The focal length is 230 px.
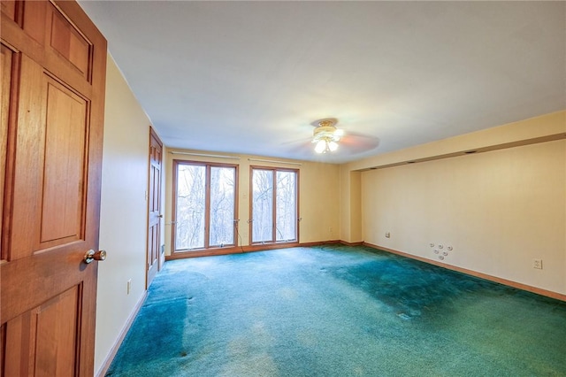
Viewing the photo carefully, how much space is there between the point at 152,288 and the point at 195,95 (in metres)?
2.62

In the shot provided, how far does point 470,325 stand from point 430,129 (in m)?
2.43

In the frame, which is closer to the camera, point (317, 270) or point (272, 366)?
point (272, 366)

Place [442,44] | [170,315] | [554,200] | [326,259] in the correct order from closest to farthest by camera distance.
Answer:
[442,44], [170,315], [554,200], [326,259]

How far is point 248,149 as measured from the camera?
4.70 metres

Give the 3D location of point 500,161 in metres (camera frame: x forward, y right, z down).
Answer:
(3.49, 3.34, -0.42)

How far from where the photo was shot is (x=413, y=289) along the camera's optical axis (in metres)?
3.12

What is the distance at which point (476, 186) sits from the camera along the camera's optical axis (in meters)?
3.76

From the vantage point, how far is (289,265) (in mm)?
4188

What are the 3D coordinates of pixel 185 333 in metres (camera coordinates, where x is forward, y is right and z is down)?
(2.11, -0.91, 1.35)

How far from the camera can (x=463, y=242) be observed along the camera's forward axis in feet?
12.8

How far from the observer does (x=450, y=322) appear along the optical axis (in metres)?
2.33

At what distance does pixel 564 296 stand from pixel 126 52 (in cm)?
534

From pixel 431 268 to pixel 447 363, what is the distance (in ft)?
8.92

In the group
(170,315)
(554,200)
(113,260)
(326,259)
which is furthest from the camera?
(326,259)

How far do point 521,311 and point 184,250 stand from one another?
17.1 feet

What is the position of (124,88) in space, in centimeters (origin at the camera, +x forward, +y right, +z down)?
(198, -139, -87)

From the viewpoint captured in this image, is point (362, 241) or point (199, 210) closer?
point (199, 210)

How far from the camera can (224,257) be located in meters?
4.77

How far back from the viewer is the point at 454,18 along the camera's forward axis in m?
1.28

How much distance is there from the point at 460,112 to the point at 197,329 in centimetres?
366

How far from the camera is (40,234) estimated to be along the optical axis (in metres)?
0.85

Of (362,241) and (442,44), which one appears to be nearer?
(442,44)
